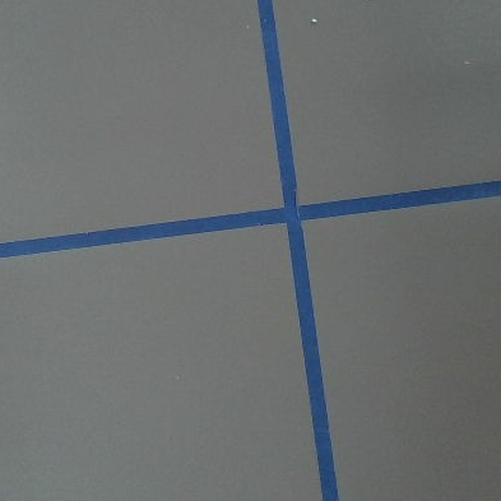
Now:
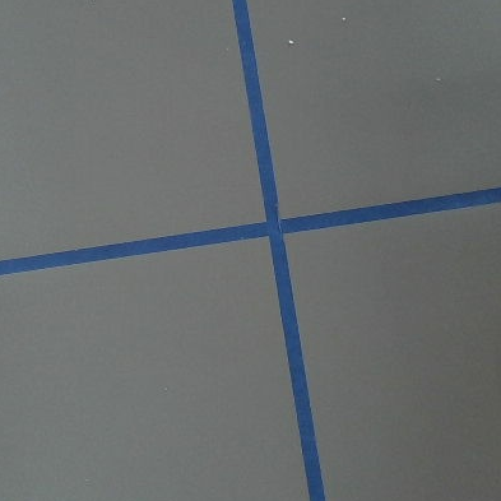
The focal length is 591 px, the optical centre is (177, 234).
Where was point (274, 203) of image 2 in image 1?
[293, 188]
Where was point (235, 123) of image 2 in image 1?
[253, 104]
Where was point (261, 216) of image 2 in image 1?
[279, 201]
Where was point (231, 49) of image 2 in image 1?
[251, 26]
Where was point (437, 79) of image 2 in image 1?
[466, 63]
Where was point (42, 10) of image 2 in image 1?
out of view
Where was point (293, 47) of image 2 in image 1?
[316, 26]
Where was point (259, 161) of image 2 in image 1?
[278, 144]
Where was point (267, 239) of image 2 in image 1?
[284, 225]
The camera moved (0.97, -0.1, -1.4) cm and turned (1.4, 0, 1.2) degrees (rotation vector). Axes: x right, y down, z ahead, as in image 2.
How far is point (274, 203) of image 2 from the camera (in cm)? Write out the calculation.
Match in image 1: (293, 188)
Lens distortion: small
With the camera's turn undone = (293, 188) rotated by (-1.4, 0, -1.2) degrees = (292, 200)
Disparity in x = 292 − 274 = 18 px
Pixels from centre = 292 − 177 = 115 px
Depth = (focal length × move right − pixels from centre × move ahead) ÷ disparity = (591 × 0.97 − 115 × (-1.4)) ÷ 18 = (573.27 − (-161)) ÷ 18 = 734.27 ÷ 18 = 40.8 cm
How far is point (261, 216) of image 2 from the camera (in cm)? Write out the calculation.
Match in image 1: (279, 201)
Lens distortion: small
With the camera's turn undone = (279, 201) rotated by (-1.4, 0, -1.2) degrees = (278, 213)
Disparity in x = 278 − 261 = 17 px
Pixels from centre = 278 − 177 = 101 px
Depth = (focal length × move right − pixels from centre × move ahead) ÷ disparity = (591 × 0.97 − 101 × (-1.4)) ÷ 17 = (573.27 − (-141.4)) ÷ 17 = 714.67 ÷ 17 = 42.0 cm
